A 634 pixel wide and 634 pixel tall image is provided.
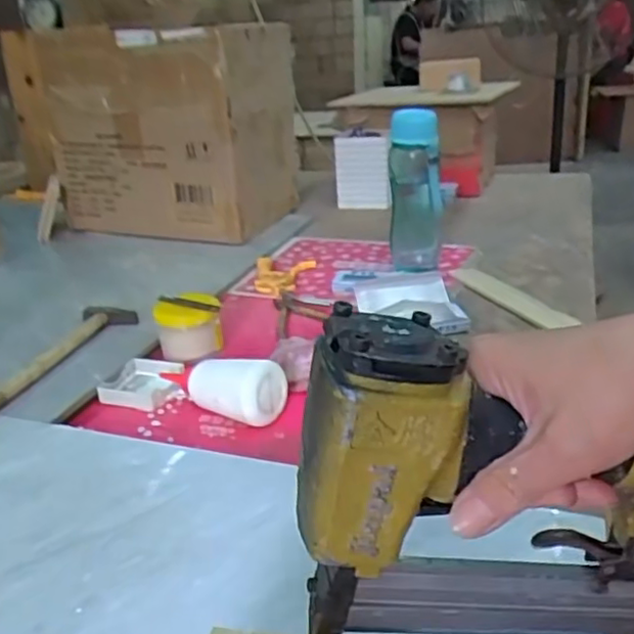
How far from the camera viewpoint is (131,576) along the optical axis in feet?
1.547

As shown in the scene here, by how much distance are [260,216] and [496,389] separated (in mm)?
1061

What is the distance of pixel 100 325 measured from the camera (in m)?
0.855

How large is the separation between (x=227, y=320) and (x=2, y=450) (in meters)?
0.352

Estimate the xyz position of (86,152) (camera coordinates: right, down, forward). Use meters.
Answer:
(-0.420, -0.299, 1.225)

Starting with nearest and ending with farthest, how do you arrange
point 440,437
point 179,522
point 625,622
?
1. point 440,437
2. point 625,622
3. point 179,522

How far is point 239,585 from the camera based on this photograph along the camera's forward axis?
45.9cm

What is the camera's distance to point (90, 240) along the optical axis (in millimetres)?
1244

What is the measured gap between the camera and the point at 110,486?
570 millimetres

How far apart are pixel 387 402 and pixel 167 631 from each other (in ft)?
0.874

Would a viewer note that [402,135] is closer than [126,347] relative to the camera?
No

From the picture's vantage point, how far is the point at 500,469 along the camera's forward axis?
0.922ft

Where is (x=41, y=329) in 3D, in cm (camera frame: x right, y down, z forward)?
(-36.3, 1.7, 88.4)

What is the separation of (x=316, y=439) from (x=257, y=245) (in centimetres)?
91.1

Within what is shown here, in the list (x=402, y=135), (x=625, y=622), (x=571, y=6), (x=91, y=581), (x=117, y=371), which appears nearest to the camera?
(x=625, y=622)

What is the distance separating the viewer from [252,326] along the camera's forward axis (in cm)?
90.6

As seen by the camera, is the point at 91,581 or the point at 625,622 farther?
the point at 91,581

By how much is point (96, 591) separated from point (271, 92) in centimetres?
96.6

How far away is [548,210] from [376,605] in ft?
3.555

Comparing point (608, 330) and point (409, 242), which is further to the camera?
point (409, 242)

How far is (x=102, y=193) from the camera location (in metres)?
1.238

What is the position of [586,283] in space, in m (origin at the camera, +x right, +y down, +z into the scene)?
(0.372, -0.046, 0.927)

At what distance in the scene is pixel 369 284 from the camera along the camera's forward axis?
0.921 meters
